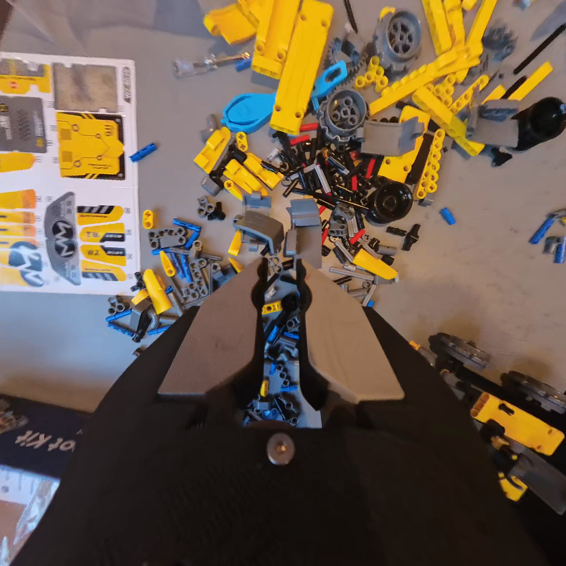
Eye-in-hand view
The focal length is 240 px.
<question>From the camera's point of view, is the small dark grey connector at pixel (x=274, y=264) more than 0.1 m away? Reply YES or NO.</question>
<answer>YES</answer>
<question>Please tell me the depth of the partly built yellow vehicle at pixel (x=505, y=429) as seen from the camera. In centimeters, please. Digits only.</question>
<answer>19.1</answer>
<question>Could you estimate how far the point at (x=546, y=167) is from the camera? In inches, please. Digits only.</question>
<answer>8.0</answer>
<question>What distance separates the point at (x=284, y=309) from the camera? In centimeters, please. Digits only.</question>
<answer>21.3</answer>
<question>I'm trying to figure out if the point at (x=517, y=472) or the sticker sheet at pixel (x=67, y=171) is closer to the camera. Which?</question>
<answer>point at (x=517, y=472)</answer>
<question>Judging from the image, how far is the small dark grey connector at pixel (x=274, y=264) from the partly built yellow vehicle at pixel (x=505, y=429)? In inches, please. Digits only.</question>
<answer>9.1</answer>
